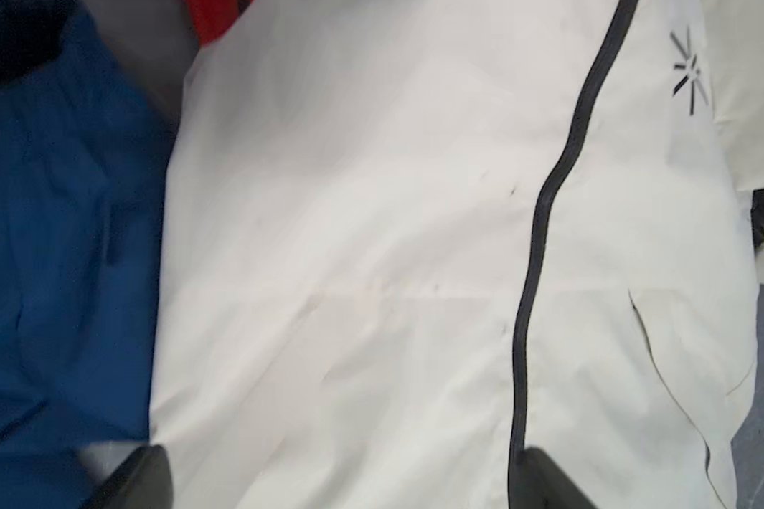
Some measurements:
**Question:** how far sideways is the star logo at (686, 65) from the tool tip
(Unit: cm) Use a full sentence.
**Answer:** The lateral move that lines the hand up with the star logo at (686, 65) is 20.2 centimetres to the right.

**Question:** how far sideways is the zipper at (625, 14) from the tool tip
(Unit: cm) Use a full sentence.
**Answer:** The lateral move that lines the hand up with the zipper at (625, 14) is 14.2 centimetres to the right.

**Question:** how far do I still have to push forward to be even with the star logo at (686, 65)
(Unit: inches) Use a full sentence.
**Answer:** Only counting the approach direction, the star logo at (686, 65) is forward of the fingertip plane by 8.6 inches.

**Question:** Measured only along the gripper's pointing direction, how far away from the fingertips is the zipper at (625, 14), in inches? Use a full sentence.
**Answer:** In the pointing direction, the distance still to close between the jaws and the zipper at (625, 14) is 7.4 inches.

